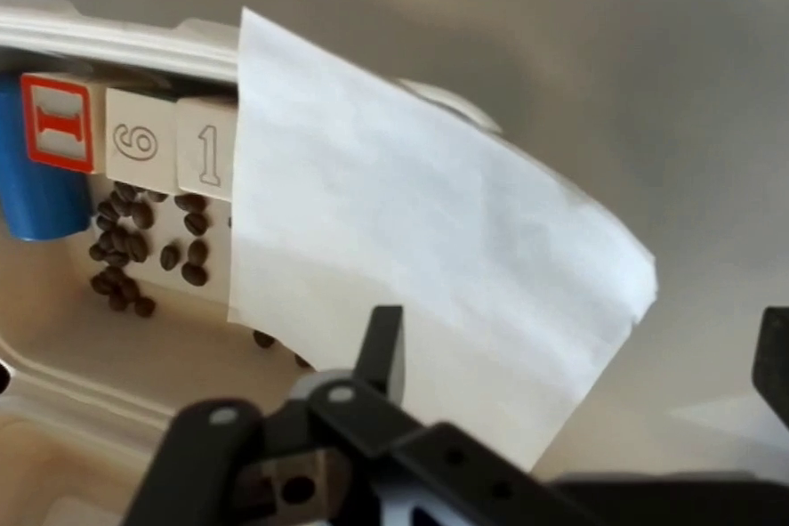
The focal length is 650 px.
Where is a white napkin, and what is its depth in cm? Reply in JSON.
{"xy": [396, 210], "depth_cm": 18.1}
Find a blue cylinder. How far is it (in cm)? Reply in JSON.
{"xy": [44, 192], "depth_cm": 25.9}
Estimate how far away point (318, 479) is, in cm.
11.5
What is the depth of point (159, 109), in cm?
21.0
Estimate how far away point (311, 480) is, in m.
0.12
